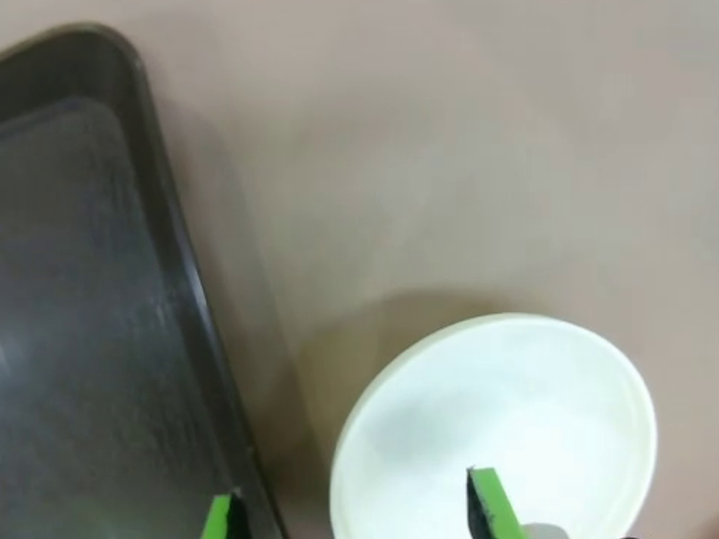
* **viewer distance to pixel [483, 178] (mm):** 197
* **line length pixel [6, 103] to pixel [603, 71] (mm):** 234
* **pixel [80, 343] observed depth (mm):** 169
* **pixel [296, 74] distance to camera (mm):** 177
* **farther item, pixel [603, 71] vs pixel [15, 304]:** pixel [603, 71]
* **pixel [6, 103] distance to camera (mm):** 153
